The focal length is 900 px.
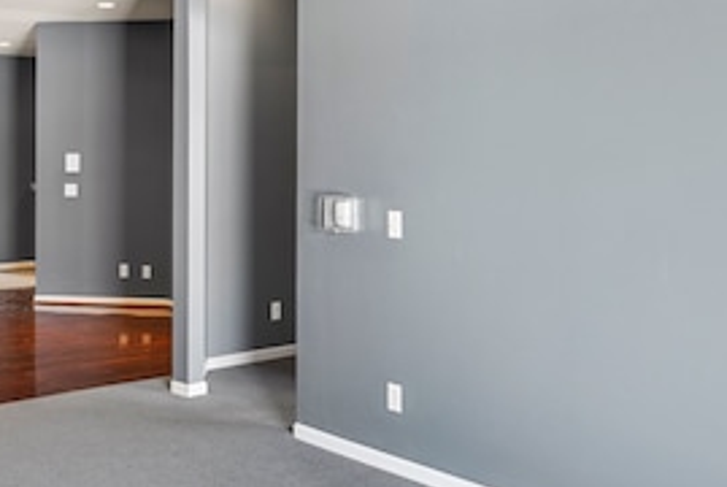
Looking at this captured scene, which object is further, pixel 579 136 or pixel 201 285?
pixel 201 285

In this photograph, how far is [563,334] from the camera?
347cm

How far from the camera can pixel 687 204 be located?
10.4ft

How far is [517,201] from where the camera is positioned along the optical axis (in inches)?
140

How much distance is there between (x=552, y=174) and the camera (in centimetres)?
347

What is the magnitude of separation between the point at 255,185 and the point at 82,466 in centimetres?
245

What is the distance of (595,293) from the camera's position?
11.1 ft

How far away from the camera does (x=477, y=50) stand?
3641 mm

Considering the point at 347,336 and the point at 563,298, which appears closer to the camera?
the point at 563,298

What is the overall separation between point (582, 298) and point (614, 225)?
0.94 feet

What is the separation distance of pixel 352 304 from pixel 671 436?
1444 mm

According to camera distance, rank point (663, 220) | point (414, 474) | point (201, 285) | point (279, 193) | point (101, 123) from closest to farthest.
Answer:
point (663, 220), point (414, 474), point (201, 285), point (279, 193), point (101, 123)

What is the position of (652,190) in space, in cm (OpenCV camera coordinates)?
(93, -19, 323)

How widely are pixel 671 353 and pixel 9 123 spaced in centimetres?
892

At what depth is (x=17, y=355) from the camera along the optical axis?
5.96 meters

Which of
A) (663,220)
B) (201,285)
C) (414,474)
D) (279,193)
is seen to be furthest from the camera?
(279,193)

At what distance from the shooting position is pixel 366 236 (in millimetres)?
4098

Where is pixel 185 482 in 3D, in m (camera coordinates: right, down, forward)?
(-0.75, 0.99, 3.74)

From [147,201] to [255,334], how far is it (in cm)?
266

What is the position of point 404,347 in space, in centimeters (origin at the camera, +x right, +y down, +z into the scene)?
(15, 44, 397)

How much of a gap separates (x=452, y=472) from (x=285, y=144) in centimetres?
281

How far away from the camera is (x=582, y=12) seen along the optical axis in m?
3.35

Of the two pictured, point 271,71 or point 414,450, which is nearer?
point 414,450
